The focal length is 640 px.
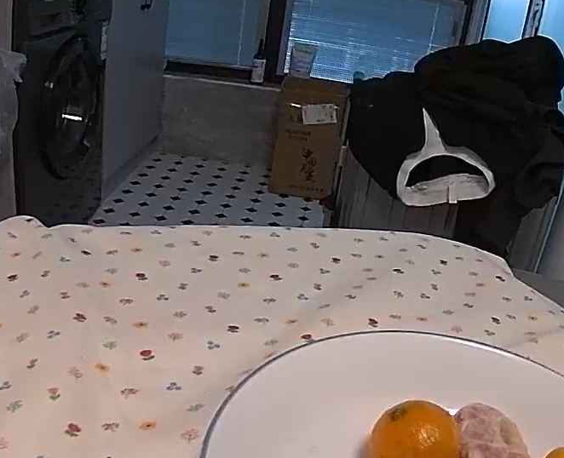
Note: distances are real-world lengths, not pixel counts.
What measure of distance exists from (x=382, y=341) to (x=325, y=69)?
2.54 metres

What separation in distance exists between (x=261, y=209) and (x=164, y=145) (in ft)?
2.31

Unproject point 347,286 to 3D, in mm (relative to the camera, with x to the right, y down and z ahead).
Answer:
(43, 38, 421)

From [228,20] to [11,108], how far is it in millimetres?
1513

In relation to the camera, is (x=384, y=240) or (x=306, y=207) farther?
(x=306, y=207)

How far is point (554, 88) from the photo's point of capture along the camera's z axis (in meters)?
1.17

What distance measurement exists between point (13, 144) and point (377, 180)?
0.92 meters

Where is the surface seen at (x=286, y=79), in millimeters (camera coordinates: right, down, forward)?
(16, -602, 2503)

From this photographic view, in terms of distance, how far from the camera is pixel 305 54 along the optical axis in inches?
104.32

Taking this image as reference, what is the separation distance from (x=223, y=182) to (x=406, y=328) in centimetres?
221.7

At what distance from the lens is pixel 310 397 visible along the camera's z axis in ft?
0.89

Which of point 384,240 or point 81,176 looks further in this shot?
point 81,176

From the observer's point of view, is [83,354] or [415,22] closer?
[83,354]

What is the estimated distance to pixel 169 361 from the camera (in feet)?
1.05

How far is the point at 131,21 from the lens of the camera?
2.17 metres

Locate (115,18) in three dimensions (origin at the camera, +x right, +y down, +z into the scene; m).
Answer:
(-0.558, -0.728, 2.025)

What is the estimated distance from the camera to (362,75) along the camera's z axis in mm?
2721

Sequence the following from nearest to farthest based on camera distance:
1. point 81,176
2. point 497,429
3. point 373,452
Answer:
point 373,452
point 497,429
point 81,176

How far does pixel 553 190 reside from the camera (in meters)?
1.09

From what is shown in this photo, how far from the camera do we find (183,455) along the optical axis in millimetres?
258

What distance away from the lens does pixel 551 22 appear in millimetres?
1643

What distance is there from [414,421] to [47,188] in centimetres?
165.4

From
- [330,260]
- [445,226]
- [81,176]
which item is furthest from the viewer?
[81,176]
